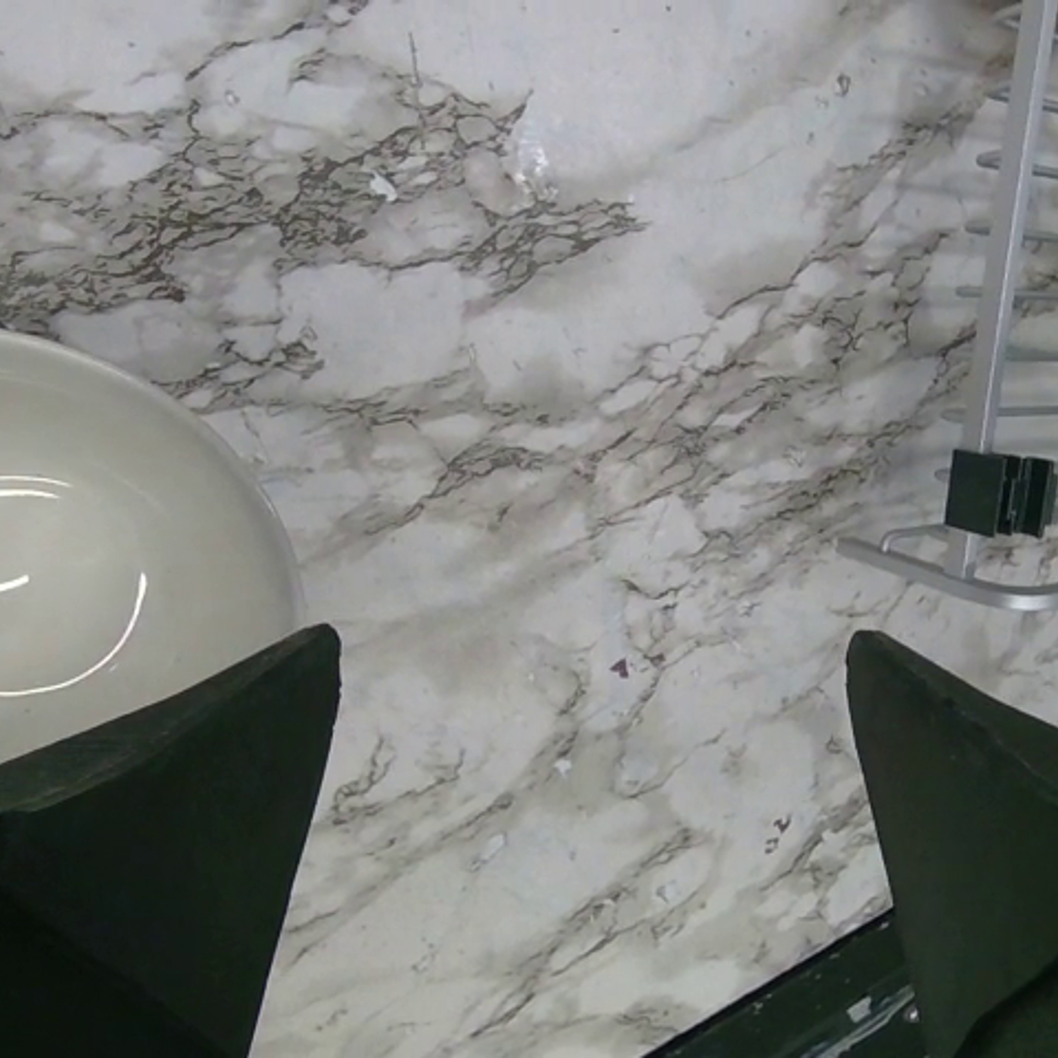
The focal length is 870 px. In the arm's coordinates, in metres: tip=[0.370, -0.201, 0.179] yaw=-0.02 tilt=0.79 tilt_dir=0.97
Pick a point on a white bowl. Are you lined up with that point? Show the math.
White bowl: pixel (106, 560)
Spot straight below the gripper: (373, 496)
Offset right in the image ≈ -0.078 m
Offset up in the image ≈ -0.011 m
Image right, in the arm's axes = (cos(yaw), sin(yaw)) = (cos(-0.02), sin(-0.02)) = (1.000, -0.020)
Image up, in the arm's axes = (-sin(yaw), cos(yaw)) = (0.020, 1.000)
Move = offset right * image right + offset up * image up = -0.078 * (1.000, -0.020) + (-0.011) * (0.020, 1.000) = (-0.078, -0.009) m
New position = tip + move = (0.370, -0.201) + (-0.078, -0.009) = (0.292, -0.210) m
Length of the move = sqrt((-0.078)^2 + (-0.009)^2) = 0.079 m
Lined up (within 0.02 m)? 0.079 >= 0.02, so no
